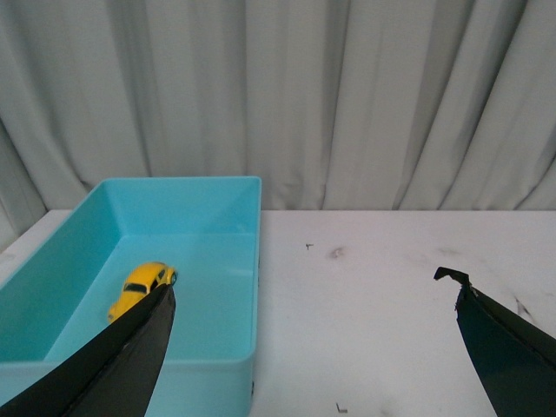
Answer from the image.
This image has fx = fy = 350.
Q1. Determine whether the beetle seen at (140, 287) is positioned at a distance of less than 70 centimeters from the camera. Write 1 for yes and 0 for no.
A1. 1

Q2. Which one is deeper in the image, the turquoise box seen at (235, 261) or the spot at (60, 258)? Reply in plain English.
A2. The turquoise box seen at (235, 261) sits farther back.

Q3. Depth of the spot at (377, 263) from the viewer, in centimeters? Round it. Reply in plain English.
A3. About 51 centimeters from the camera.

Q4. Compare the spot at (138, 29) with the spot at (499, 118): which one is closer to the camera? Reply in plain English.
A4. The spot at (138, 29) is nearer the lens.

Q5. What's the range from the camera to the spot at (403, 115), in centimeters? Round it. Reply in plain English.
A5. 48 centimeters from the camera.

Q6. Guess how far the spot at (307, 251) is from the lens. (in centimeters) Round it. Reply in plain English.
A6. That's 54 centimeters.

Q7. Work out how far the spot at (307, 251) is from the spot at (138, 29). (in centimeters) Round it. Reply in plain English.
A7. That's roughly 38 centimeters.

Q8. What's the camera's distance to the spot at (485, 37), in centimeters? Round it. Reply in plain English.
A8. Around 43 centimeters.

